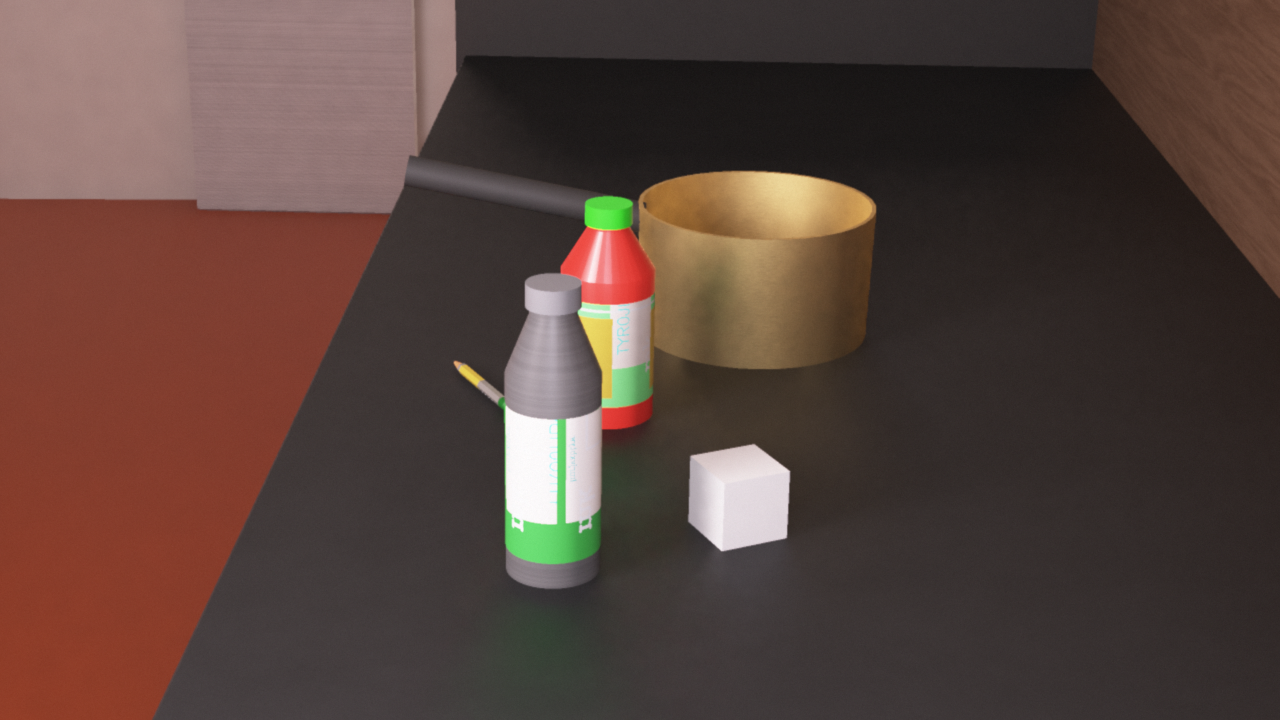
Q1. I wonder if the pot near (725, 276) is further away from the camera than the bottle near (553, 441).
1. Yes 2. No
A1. 1.

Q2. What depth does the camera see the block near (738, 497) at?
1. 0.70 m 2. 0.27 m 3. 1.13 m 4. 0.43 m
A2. 3.

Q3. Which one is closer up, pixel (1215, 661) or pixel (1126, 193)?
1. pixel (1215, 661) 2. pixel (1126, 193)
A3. 1.

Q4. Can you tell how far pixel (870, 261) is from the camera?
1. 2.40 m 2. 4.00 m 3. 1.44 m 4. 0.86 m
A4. 3.

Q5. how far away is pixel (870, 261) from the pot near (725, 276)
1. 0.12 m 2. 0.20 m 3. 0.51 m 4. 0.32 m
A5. 1.

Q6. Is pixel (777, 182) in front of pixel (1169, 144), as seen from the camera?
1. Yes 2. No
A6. 1.

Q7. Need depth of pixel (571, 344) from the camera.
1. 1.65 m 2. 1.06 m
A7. 2.

